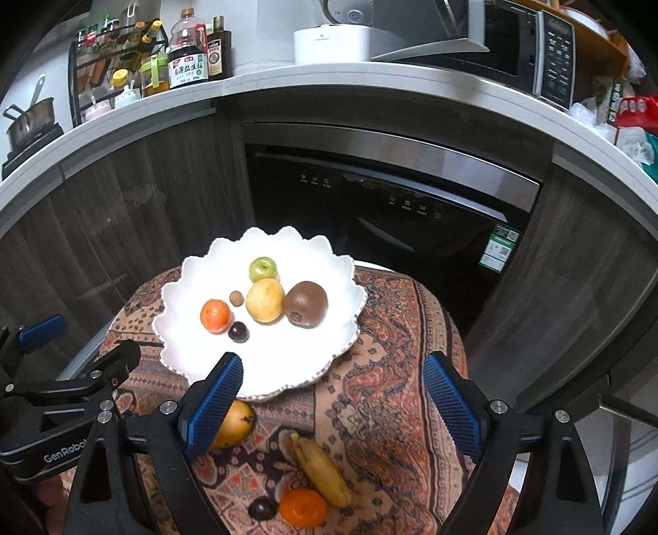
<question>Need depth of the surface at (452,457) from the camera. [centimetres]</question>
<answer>21.6 cm</answer>
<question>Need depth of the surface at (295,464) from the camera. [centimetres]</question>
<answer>22.2 cm</answer>
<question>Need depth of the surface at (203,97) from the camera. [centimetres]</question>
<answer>37.2 cm</answer>
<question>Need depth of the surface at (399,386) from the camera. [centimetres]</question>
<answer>29.0 cm</answer>
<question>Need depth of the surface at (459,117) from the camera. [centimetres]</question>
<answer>26.7 cm</answer>
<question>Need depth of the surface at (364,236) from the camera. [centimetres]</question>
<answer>50.3 cm</answer>
